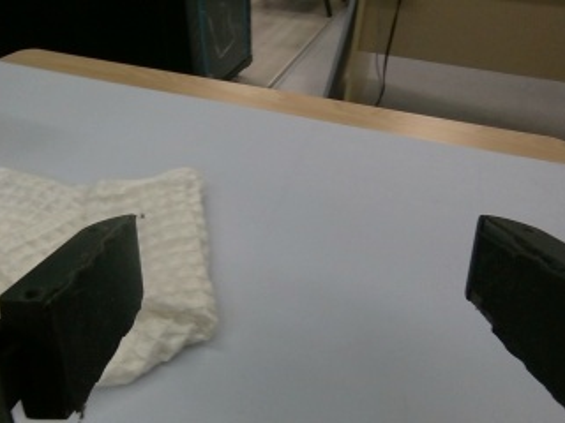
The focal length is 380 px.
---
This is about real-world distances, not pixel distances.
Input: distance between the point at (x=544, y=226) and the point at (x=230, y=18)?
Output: Around 177.9 centimeters.
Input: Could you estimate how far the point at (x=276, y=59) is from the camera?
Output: Around 227.0 centimeters.
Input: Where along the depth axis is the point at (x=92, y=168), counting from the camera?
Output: Around 34.3 centimeters.
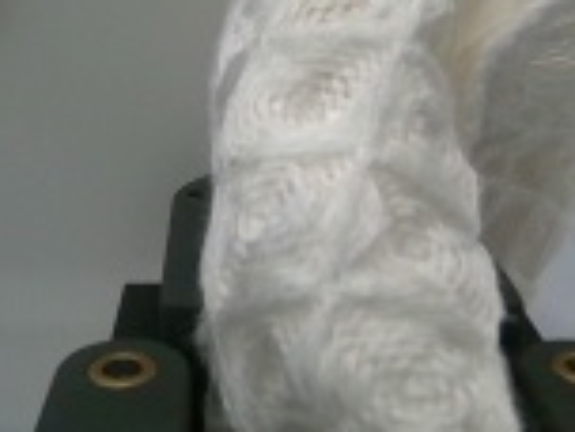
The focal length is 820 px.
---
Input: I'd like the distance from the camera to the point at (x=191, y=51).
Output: Around 10.2 centimeters.
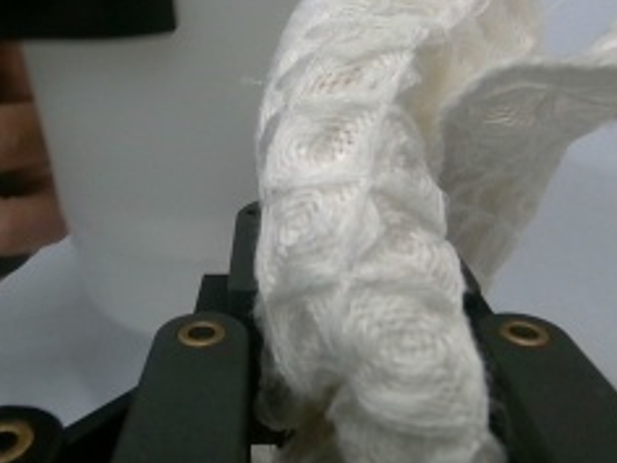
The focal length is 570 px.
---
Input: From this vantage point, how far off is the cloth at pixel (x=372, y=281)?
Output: Around 6.8 centimeters.
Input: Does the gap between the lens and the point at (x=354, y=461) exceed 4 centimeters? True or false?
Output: True.
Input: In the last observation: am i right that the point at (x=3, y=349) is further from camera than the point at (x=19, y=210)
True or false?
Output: True.
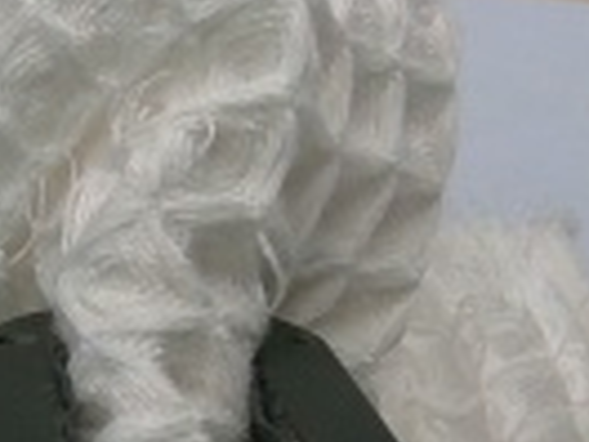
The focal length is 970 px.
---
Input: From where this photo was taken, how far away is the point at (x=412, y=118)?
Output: Around 12.0 centimeters.
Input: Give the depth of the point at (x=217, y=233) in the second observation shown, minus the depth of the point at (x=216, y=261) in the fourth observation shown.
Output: -2.1 centimeters.
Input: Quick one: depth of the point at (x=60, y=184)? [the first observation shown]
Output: Around 31.8 centimeters.
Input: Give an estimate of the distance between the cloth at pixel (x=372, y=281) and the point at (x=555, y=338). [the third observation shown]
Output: Around 2.7 centimeters.
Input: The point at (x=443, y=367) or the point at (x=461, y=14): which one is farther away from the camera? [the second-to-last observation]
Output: The point at (x=461, y=14).
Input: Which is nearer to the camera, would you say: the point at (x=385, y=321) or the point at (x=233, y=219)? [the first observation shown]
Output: The point at (x=385, y=321).
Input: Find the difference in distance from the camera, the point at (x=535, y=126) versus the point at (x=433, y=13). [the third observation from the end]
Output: Around 2.4 centimeters.
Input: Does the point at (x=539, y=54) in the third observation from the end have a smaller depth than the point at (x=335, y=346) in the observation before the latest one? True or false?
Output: False.
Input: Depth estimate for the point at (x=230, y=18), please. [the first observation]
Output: Around 176.7 centimeters.
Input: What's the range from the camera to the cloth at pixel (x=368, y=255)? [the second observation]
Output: Around 7.0 centimeters.
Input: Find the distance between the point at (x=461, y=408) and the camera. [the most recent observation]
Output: Around 12.6 centimeters.
